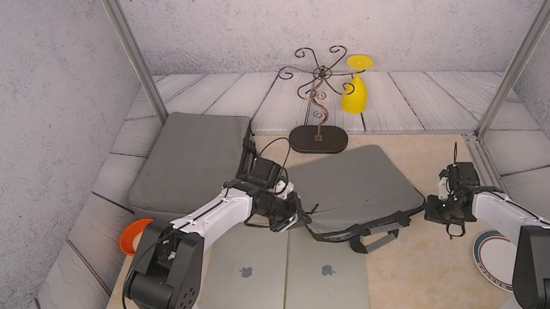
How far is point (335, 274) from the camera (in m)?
0.877
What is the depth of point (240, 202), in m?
0.624
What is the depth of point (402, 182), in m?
1.062
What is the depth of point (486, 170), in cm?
114.3
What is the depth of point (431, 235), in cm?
96.5
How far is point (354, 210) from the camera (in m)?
0.937
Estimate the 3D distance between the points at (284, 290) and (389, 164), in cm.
54.3
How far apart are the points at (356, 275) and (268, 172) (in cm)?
38.6
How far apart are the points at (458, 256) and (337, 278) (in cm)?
34.9
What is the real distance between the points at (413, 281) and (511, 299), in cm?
34.9
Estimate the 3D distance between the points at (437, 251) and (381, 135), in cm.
48.2
